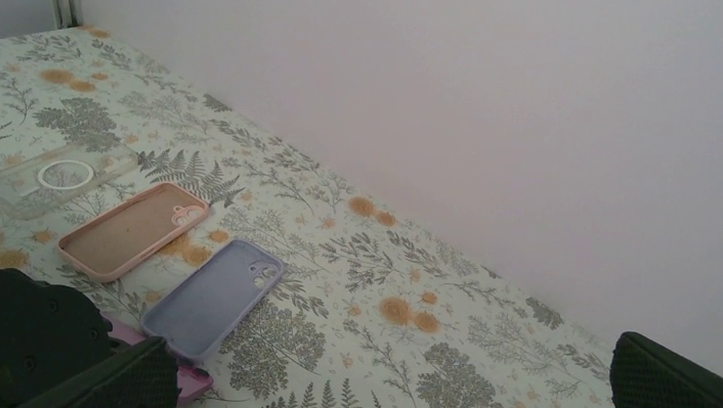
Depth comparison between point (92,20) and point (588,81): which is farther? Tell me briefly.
Point (92,20).
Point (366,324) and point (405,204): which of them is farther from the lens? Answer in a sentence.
That's point (405,204).
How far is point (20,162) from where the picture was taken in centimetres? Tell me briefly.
Roughly 54.7 cm from the viewpoint.
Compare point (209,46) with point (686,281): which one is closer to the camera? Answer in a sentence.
Point (686,281) is nearer the lens.
